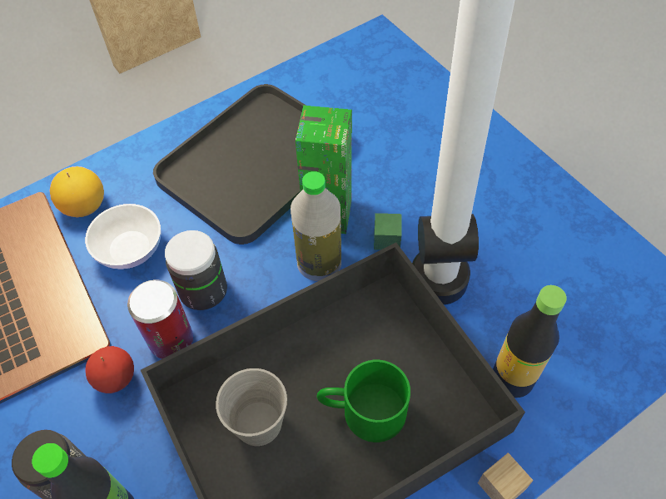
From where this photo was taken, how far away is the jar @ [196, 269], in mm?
955 millimetres

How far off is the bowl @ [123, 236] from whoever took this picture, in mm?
1120 millimetres

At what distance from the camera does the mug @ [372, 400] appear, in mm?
955 millimetres

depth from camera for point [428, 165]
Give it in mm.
1196 millimetres

